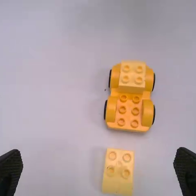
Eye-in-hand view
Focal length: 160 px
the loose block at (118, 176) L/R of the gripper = right
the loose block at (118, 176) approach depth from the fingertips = 1.8 inches
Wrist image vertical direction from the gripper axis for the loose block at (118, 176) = down
